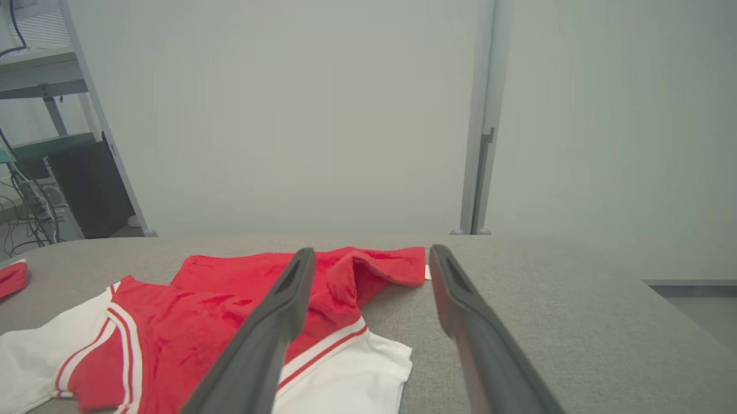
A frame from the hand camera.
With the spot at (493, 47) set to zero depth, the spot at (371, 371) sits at -37 cm.
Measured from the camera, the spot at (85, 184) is 135 cm away.
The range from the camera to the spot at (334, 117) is 69 cm.
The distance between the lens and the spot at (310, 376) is 23 cm.
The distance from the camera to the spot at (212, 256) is 43 cm.
